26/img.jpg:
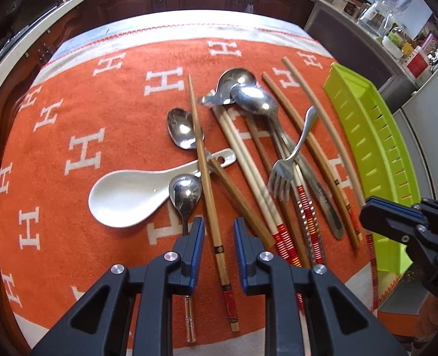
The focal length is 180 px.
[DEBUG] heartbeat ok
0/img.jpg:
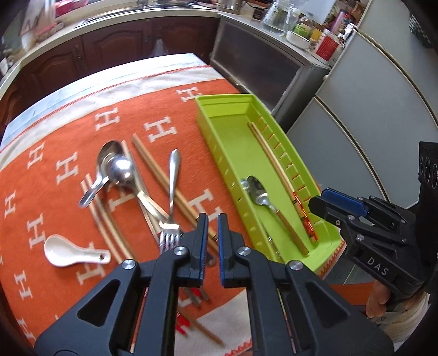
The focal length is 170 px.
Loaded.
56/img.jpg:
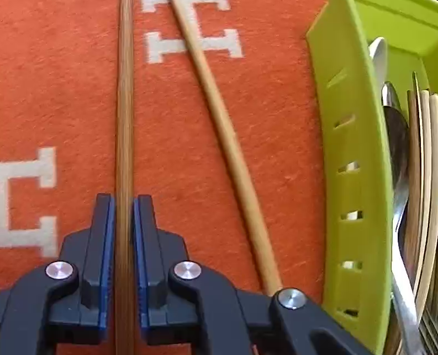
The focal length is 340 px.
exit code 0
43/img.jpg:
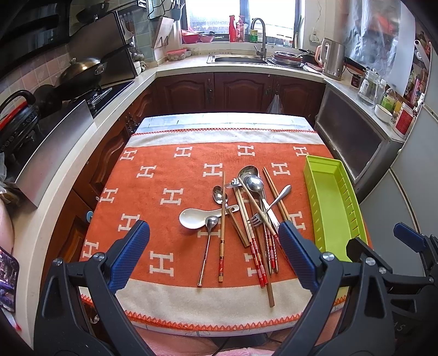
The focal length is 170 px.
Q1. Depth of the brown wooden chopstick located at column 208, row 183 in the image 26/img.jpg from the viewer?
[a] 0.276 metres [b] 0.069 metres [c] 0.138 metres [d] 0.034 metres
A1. c

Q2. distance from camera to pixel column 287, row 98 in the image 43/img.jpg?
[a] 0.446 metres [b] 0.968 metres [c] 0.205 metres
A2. b

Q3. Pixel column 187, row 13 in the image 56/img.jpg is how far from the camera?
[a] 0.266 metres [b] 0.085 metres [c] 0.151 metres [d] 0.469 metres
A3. c

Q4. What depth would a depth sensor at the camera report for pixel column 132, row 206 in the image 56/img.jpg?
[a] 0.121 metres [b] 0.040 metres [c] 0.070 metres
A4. a

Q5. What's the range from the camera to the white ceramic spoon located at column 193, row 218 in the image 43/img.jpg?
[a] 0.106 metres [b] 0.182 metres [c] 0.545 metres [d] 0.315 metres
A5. d

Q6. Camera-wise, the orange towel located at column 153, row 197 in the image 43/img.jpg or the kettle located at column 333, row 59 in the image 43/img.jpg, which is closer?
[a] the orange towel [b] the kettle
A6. a

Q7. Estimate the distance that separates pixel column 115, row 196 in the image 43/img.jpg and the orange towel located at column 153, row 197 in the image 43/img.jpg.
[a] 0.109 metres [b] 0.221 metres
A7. a

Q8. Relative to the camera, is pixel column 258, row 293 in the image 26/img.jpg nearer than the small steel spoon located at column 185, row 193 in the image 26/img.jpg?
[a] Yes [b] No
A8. a

